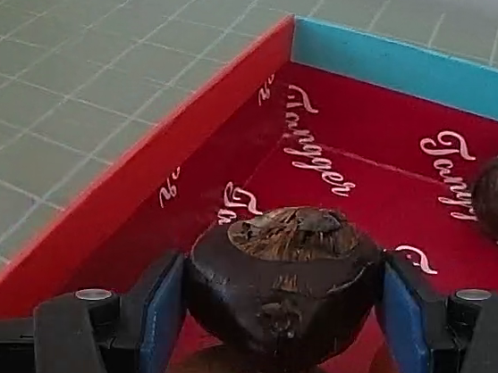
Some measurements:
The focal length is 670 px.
What gripper opening do I need for the dark fruit at (283, 284)?
Answer:
roughly 37mm
How much distance separates the camera from the box at (490, 95)?
Answer:
roughly 245mm
